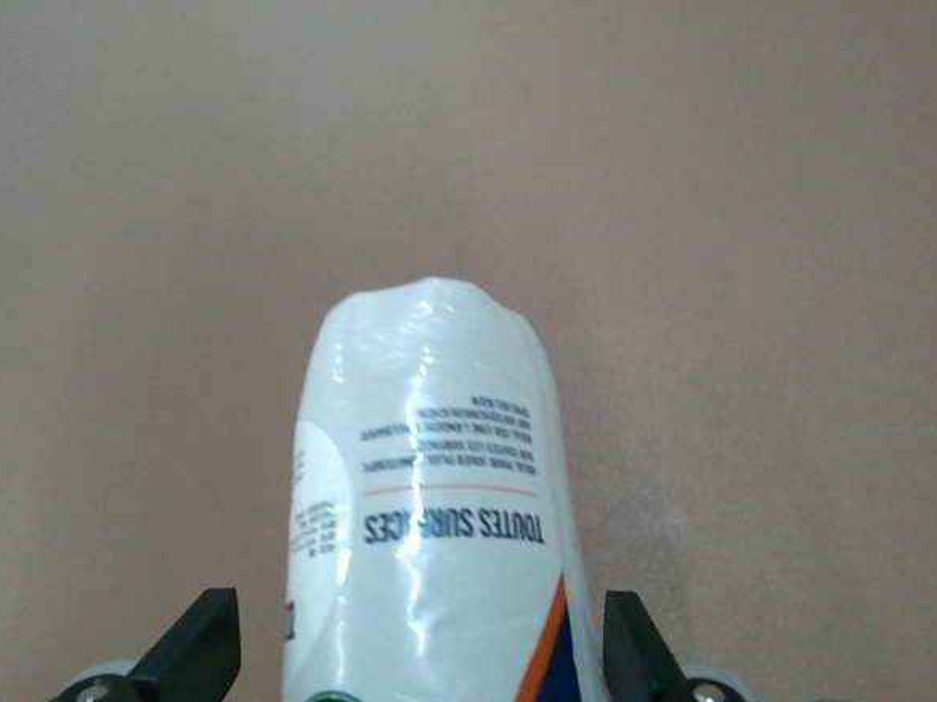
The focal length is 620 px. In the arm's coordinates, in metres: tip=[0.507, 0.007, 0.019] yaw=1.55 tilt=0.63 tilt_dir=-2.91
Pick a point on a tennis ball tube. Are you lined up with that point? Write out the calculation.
Tennis ball tube: pixel (432, 544)
Where the gripper would land, going straight down: (421, 626)
Gap right in the picture: about 0.014 m
Gap up in the picture: about 0.009 m
Picture right, in the arm's axes = (cos(yaw), sin(yaw)) = (cos(1.55), sin(1.55)) = (0.021, 1.000)
Picture up, in the arm's axes = (-sin(yaw), cos(yaw)) = (-1.000, 0.021)
Move = gap right * picture right + gap up * picture up = 0.014 * (0.021, 1.000) + 0.009 * (-1.000, 0.021) = (-0.009, 0.014) m
New position = tip + move = (0.507, 0.007) + (-0.009, 0.014) = (0.498, 0.021) m
Length of the move = sqrt((-0.009)^2 + 0.014^2) = 0.017 m
Lined up (within 0.02 m)? 0.017 < 0.02, so yes
